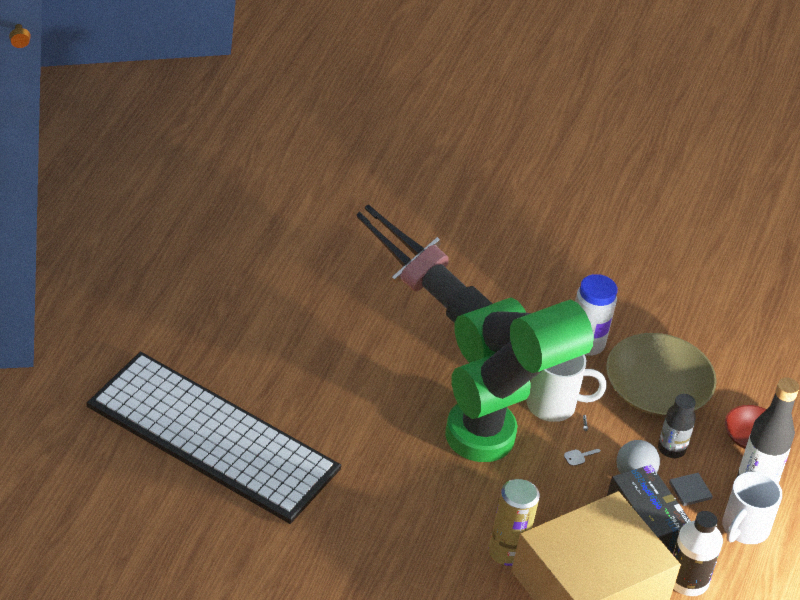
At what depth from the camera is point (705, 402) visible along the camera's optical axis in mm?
3828

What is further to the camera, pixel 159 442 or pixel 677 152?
pixel 677 152

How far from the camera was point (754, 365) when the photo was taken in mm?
3949

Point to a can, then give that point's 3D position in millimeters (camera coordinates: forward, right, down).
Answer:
(512, 519), at (3538, 155, 302)

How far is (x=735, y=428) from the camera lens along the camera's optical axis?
3.84m

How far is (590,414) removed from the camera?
3.84 meters

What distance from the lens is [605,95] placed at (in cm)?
435.9

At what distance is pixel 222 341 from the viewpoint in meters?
3.85

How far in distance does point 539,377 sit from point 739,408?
1.037 feet

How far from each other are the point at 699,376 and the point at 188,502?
2.673 ft

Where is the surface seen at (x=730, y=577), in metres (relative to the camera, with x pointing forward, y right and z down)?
(3.647, 0.469, 0.393)

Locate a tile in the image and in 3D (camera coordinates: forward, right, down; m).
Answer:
[690, 489], at (3.746, 0.423, 0.276)

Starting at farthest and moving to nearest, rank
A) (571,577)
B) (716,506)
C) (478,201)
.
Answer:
1. (478,201)
2. (716,506)
3. (571,577)

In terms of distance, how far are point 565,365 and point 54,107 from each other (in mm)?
970

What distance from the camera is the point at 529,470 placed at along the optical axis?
147.42 inches

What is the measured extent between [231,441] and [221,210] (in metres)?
0.50

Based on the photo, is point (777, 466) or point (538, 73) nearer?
point (777, 466)

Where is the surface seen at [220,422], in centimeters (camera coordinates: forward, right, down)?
(371.9, -26.0, 17.7)

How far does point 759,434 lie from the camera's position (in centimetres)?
365.3
